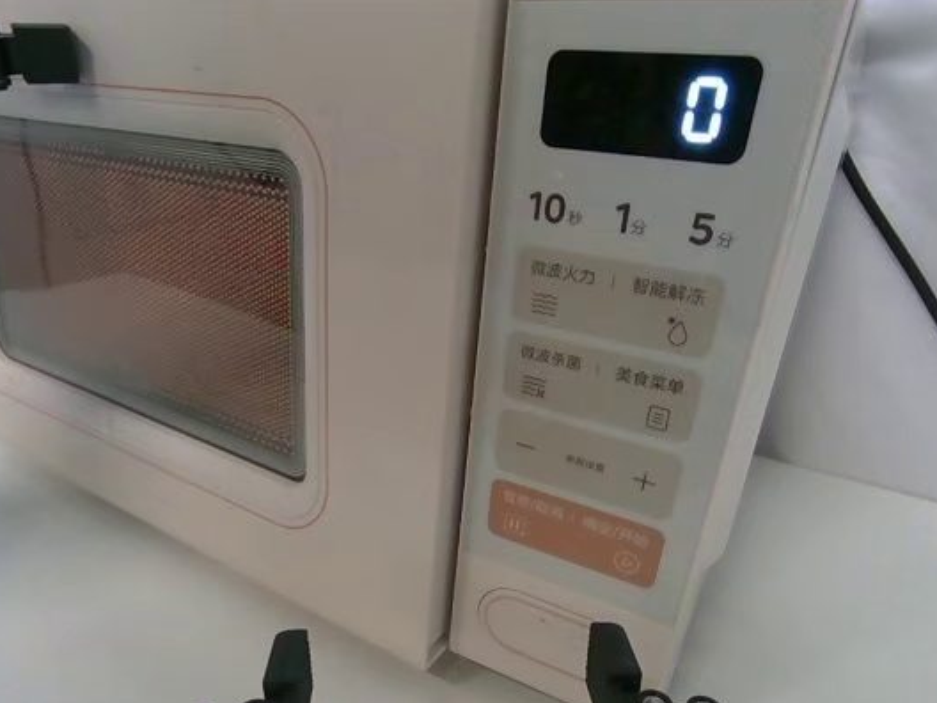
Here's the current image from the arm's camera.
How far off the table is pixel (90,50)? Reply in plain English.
Its height is 9.0 in.
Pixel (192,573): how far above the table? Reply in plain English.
Its height is 0.0 in.
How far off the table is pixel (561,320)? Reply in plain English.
Its height is 6.4 in.
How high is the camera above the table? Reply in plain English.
The camera is at 8.8 in.
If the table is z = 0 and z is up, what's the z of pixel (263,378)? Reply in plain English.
It's 4.5 in up.
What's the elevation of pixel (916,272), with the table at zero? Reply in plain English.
It's 5.5 in up.
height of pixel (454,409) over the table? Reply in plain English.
Its height is 4.9 in.
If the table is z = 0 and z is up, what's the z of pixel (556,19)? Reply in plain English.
Its height is 9.5 in.
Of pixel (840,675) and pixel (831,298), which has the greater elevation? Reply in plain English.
It's pixel (831,298).
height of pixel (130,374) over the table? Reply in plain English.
Its height is 3.7 in.
